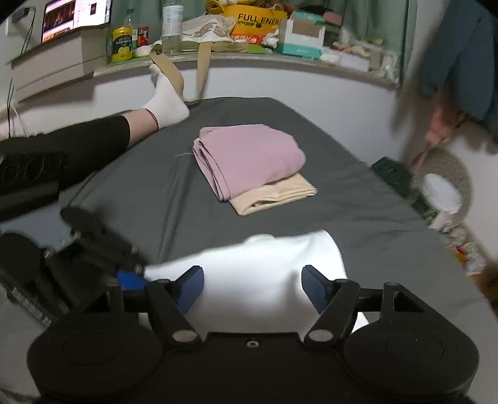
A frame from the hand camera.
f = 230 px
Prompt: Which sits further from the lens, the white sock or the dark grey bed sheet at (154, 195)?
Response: The white sock

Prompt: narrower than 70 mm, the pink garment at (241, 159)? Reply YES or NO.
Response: NO

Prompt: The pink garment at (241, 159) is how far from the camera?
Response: 349 mm

